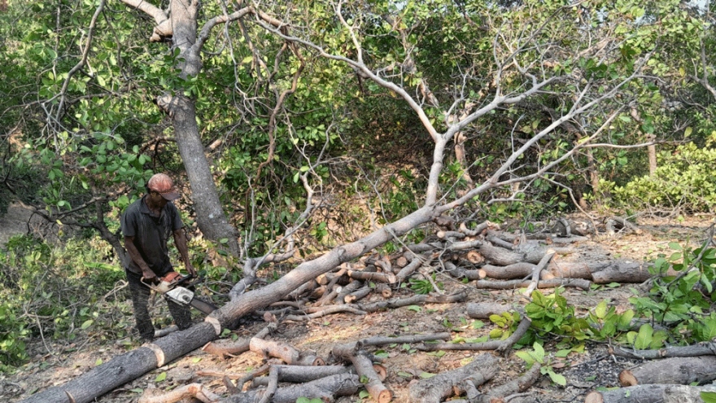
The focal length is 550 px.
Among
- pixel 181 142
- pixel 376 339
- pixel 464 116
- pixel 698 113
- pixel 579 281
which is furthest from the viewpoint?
pixel 698 113

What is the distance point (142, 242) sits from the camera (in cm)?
476

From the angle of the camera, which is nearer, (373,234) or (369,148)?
(373,234)

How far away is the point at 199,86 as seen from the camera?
596 centimetres

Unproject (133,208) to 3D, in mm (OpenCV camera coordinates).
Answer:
(-1901, 55, 4672)

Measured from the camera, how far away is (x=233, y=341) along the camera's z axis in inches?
187

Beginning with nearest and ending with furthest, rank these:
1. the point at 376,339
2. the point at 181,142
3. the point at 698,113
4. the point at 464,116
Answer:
the point at 376,339
the point at 181,142
the point at 464,116
the point at 698,113

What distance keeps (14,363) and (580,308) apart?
506cm

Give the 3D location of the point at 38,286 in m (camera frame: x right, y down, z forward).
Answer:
(-3.30, 0.88, 5.68)

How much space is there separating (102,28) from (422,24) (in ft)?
15.2

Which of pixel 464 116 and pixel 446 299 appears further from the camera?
pixel 464 116

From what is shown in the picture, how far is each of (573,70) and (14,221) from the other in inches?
681

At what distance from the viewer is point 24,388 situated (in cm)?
446

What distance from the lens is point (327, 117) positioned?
25.3 ft

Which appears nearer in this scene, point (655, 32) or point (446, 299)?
point (446, 299)

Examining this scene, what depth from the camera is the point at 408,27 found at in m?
7.80

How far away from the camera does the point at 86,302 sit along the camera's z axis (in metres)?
6.09

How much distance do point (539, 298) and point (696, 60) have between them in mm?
8627

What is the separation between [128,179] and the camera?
547 cm

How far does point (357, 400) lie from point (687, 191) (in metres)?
6.97

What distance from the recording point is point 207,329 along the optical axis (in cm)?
477

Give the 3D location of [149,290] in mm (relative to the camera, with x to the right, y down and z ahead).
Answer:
(-1917, 814, 5059)

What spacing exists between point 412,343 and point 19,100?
6409mm
